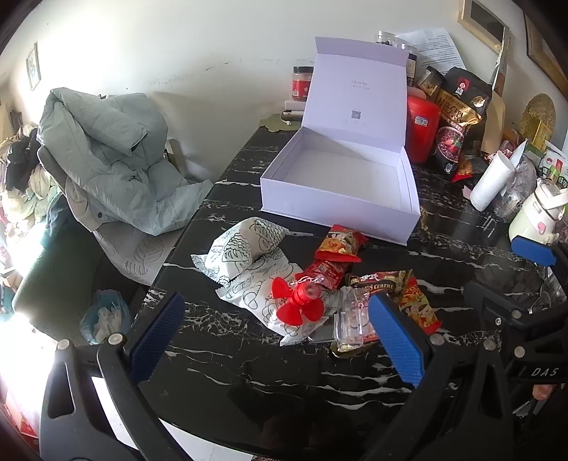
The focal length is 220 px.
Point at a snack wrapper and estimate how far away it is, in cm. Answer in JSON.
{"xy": [253, 237], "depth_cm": 22.3}
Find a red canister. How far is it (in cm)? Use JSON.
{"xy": [422, 120], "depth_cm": 35.4}
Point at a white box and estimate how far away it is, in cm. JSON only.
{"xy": [344, 170], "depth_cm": 40.2}
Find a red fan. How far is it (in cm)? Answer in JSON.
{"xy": [304, 300], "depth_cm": 16.9}
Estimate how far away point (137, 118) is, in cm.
61.6
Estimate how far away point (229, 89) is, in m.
0.621
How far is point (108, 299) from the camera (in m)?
0.685
